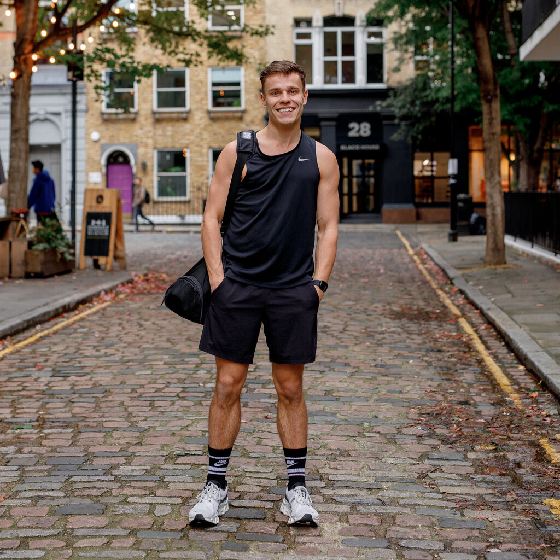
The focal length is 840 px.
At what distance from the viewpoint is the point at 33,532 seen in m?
3.62

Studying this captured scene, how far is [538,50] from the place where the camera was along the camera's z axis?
17.0m

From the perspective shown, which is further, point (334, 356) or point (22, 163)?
point (22, 163)

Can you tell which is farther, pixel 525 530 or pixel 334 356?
pixel 334 356

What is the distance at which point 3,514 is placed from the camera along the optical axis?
385cm

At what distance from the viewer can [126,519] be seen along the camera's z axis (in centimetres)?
378

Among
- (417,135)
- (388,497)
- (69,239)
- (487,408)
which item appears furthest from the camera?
(417,135)

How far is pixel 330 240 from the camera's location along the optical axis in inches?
151

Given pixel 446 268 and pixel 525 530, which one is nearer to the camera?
pixel 525 530

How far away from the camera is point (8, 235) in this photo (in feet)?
47.1

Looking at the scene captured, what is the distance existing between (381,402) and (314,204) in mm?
2762

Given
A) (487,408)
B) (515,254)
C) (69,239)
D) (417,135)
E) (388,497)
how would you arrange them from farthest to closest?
(417,135) > (515,254) > (69,239) > (487,408) > (388,497)

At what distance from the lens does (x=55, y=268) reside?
557 inches

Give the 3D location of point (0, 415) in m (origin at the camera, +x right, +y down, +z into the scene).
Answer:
(-1.93, 0.94, 5.76)

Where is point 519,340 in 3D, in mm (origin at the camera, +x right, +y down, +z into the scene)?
(2278, 574, 7934)

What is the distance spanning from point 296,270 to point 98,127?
33.1 metres

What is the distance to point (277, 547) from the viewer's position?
3.50 m

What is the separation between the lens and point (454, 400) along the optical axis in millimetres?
6266

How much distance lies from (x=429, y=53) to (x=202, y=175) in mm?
10934

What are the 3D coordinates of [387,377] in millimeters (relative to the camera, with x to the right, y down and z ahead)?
(911, 827, 7078)

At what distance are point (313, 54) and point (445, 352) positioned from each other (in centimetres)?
2827

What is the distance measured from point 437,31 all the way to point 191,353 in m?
22.1

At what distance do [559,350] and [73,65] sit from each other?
38.2ft
